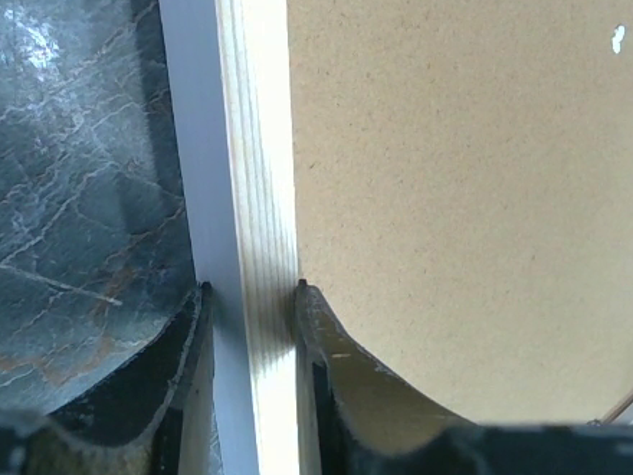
Prompt: I want to know how far the point at x=479, y=79 is from the camera. [centimeters]
Response: 18.2 cm

Prompt: I want to know how far the point at x=337, y=350 is from the camera. [centimeters]
Response: 10.3 cm

Prompt: I want to know how far the point at x=410, y=143 is from the camera. [centimeters]
Response: 17.2 cm

Prompt: I want to know how far the point at x=514, y=413 is from the camera. [centimeters]
Response: 29.4 cm

Prompt: I want to know how far the point at x=330, y=150 is from the camera. [centimeters]
Response: 15.3 cm

Prompt: I want to know how far the point at x=174, y=123 is from the camera. [centimeters]
Response: 12.6 cm

